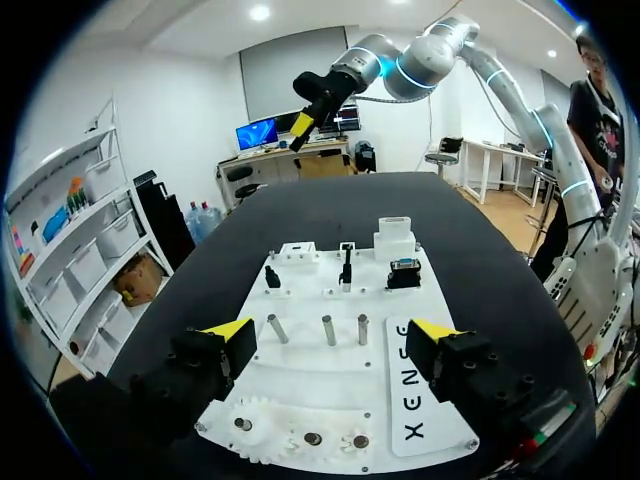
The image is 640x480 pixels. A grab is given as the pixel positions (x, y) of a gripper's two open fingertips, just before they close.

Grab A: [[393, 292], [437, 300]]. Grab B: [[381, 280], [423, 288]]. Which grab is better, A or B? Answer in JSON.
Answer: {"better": "B", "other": "slips"}

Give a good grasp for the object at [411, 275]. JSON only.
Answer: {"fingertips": [[373, 283], [432, 280]]}

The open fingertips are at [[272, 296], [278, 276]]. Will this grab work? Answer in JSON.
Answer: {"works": true}

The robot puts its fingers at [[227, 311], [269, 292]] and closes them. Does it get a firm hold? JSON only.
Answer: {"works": false, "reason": "finger_hits_object"}

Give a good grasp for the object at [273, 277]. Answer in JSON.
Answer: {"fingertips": [[259, 287], [292, 283]]}

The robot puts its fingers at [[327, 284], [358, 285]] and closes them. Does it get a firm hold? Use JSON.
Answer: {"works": false, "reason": "slips"}

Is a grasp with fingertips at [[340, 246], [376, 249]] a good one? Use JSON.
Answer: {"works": false, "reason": "slips"}

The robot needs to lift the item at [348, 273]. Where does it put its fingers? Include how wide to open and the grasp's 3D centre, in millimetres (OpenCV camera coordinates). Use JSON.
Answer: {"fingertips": [[330, 266], [367, 267]], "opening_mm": 53, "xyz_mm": [26, 31, 294]}

